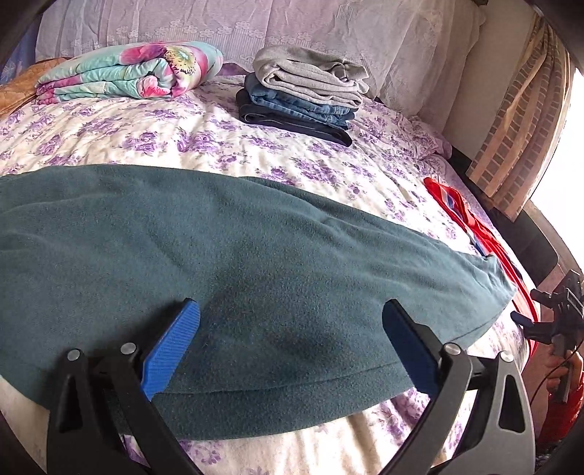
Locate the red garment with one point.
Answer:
[471,227]

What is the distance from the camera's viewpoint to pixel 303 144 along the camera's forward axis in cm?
34.9

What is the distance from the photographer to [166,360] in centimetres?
6.7

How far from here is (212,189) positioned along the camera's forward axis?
0.486 feet

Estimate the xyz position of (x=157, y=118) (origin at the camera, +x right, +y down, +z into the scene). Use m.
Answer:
(-0.169, -0.155, 0.219)

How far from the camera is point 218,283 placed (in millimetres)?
115

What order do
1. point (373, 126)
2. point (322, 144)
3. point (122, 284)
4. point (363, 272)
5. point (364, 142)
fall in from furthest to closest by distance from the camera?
1. point (373, 126)
2. point (364, 142)
3. point (322, 144)
4. point (363, 272)
5. point (122, 284)

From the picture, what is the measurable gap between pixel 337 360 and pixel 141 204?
0.458 feet

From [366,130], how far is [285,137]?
0.419 m

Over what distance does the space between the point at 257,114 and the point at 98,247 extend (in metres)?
0.370

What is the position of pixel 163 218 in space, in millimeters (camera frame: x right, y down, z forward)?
(-74, -12, 115)

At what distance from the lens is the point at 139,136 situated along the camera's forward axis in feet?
0.582

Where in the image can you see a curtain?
(518, 121)

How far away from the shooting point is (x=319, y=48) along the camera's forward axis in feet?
1.835

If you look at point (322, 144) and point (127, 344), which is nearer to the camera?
point (127, 344)

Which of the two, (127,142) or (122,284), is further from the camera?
(127,142)

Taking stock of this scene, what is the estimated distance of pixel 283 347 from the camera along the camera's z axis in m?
0.103

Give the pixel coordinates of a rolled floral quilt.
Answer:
(128, 73)

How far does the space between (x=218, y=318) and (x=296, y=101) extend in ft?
1.322

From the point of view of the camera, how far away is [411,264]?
0.184 meters
